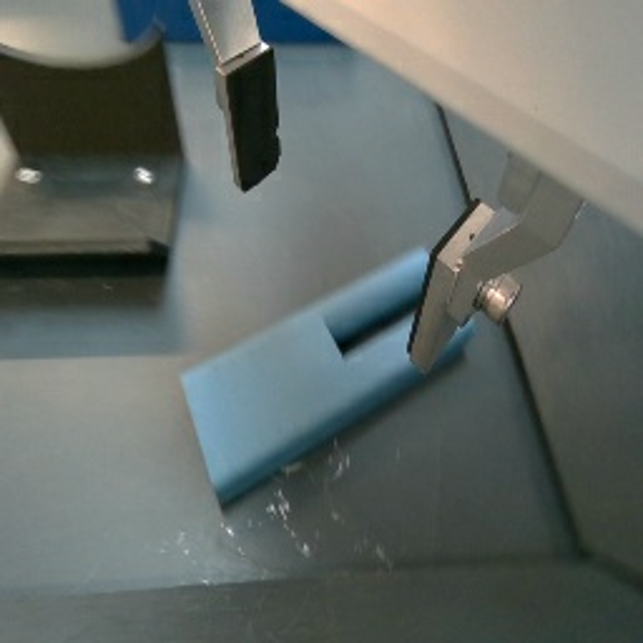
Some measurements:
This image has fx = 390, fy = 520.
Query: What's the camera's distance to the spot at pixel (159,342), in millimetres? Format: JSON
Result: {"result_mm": 221}
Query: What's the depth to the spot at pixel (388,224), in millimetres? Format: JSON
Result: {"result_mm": 274}
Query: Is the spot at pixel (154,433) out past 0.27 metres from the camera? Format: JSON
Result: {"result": false}
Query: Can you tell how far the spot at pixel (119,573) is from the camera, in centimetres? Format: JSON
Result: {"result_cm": 16.7}
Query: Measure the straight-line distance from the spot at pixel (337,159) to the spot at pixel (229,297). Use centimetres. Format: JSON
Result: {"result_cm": 12.8}
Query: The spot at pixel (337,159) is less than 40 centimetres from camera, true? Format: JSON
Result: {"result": true}
